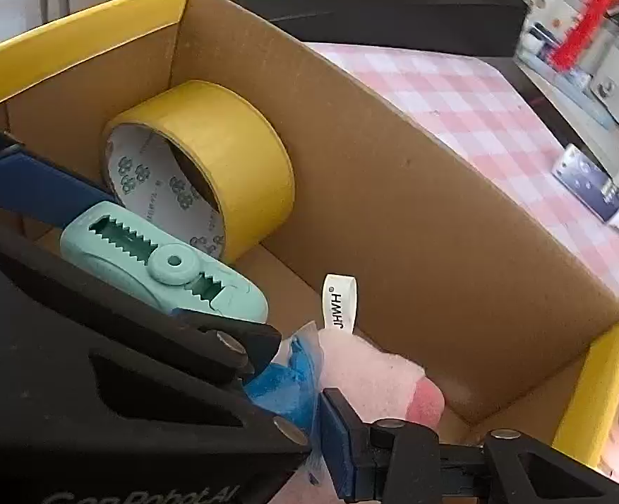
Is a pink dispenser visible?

No

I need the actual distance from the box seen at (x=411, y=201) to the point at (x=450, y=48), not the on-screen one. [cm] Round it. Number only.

37

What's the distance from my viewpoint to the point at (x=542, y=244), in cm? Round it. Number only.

18

